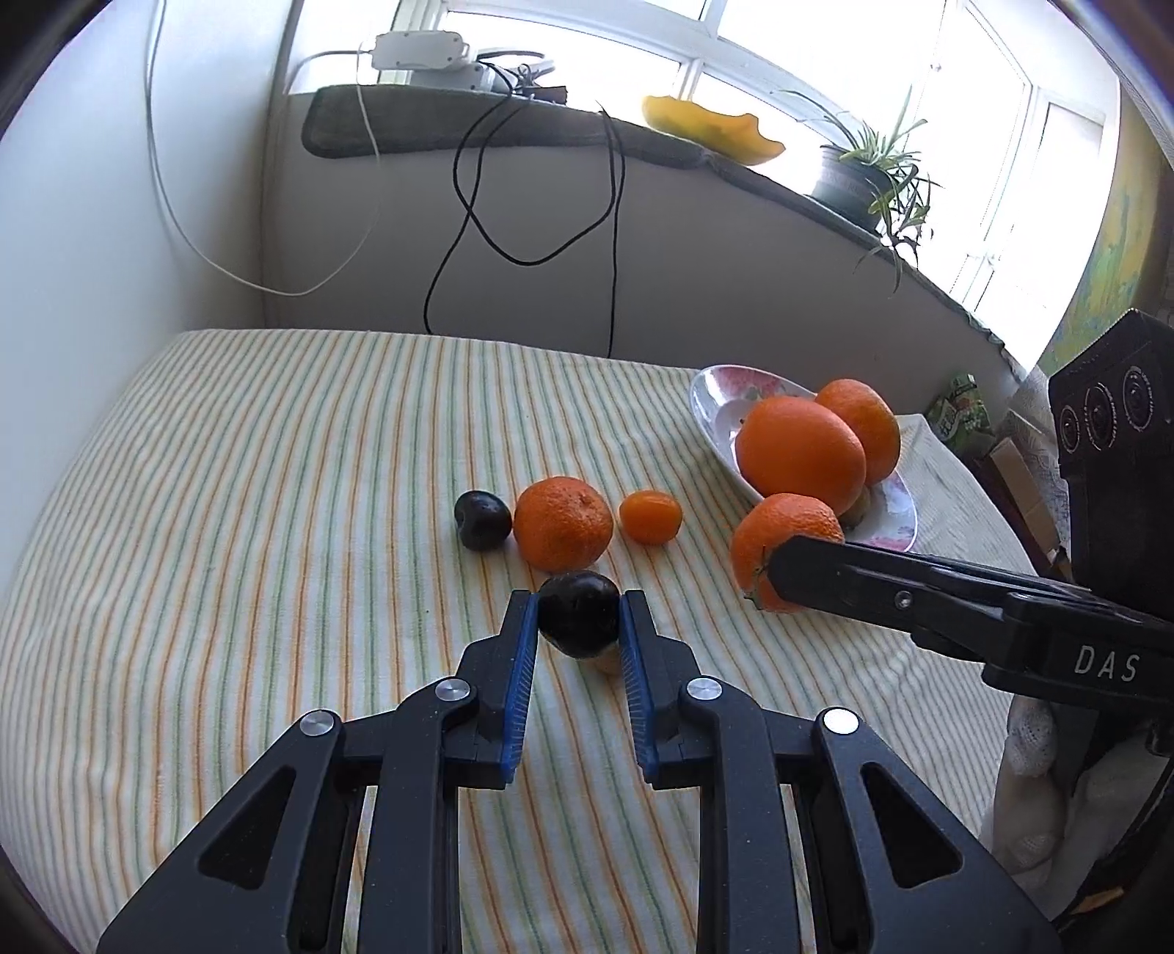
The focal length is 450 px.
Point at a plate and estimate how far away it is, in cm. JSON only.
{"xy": [723, 392], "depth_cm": 29.3}
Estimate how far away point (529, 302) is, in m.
0.483
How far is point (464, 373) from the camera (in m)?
0.266
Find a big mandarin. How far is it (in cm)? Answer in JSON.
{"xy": [564, 525], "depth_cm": 16.6}
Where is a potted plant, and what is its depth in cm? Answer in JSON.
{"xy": [874, 180], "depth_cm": 39.9}
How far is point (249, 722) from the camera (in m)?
0.103
